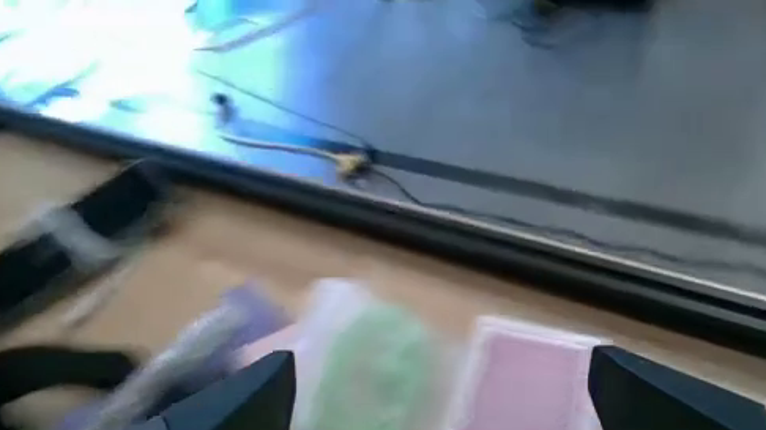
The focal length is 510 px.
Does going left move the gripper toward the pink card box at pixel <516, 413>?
no
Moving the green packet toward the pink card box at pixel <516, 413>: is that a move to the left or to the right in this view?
right
